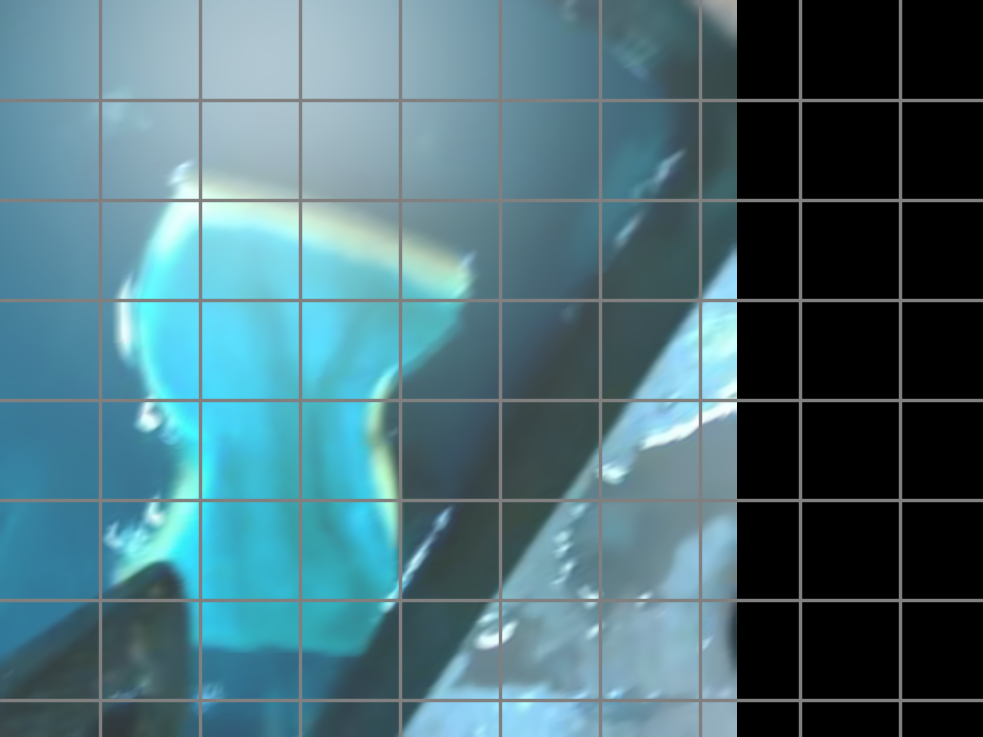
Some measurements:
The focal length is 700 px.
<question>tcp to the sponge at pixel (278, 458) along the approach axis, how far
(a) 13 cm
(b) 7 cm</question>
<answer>b</answer>
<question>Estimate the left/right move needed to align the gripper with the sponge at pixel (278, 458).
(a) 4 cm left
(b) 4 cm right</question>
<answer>a</answer>
